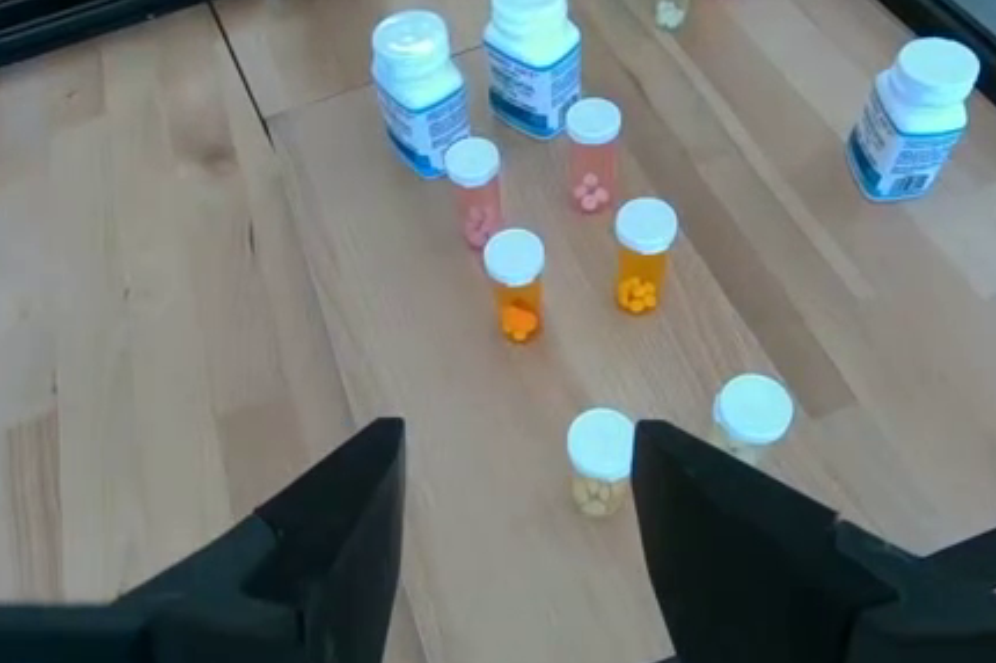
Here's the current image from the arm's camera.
> Once the picture is rotated 180 degrees, which would have the larger top-origin y pixel value, the white cap at 753,404 or the small orange bottle at 645,219?
the small orange bottle
> To slide the white cap at 753,404 toward the centre of the photo, which side of it should you push on, right or left?
right
